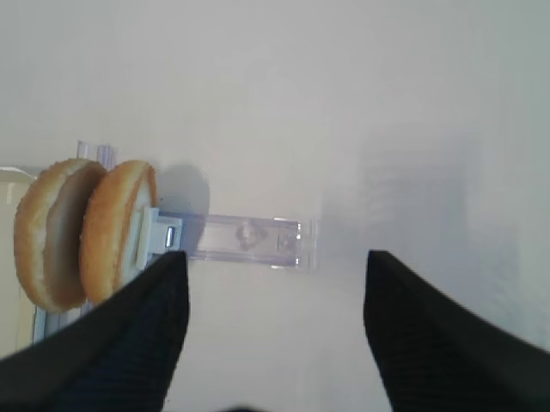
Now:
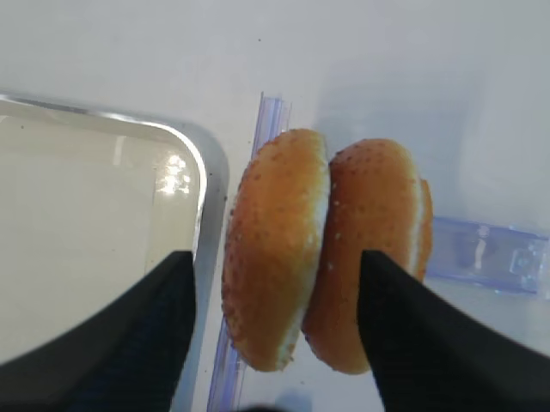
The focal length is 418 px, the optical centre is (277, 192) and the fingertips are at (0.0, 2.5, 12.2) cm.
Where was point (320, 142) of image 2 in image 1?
[75, 164]
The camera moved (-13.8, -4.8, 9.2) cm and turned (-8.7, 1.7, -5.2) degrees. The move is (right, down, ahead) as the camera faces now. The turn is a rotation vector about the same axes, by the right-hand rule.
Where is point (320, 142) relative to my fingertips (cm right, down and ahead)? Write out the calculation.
Match in image 1: (75, 164)
Lens distortion: small
Corrected for the turn = (75, 164) rotated by (8.7, -1.7, 5.2) degrees = (60, 78)
Shift in x = 60 - 320 = -260 px
Pixels from centre = 60 - 277 = -217 px
Depth = (focal length * move right - pixels from centre * move ahead) / shift = (418 * (-13.8) - (-217) * 9.2) / (-260) = (-5768.4 - (-1996.4)) / (-260) = -3772 / (-260) = 14.5 cm
Right of the camera = (x - centre x) * depth / focal length = (320 - 277) * 14.5 / 418 = 1.5 cm
Down from the camera = (y - centre y) * depth / focal length = (142 - 192) * 14.5 / 418 = -1.7 cm
Offset = (right, down, depth) - fingertips = (1.5, -1.7, 14.5) - (0.0, 2.5, 12.2) = (1.5, -4.2, 2.3) cm
Between the fingers? no
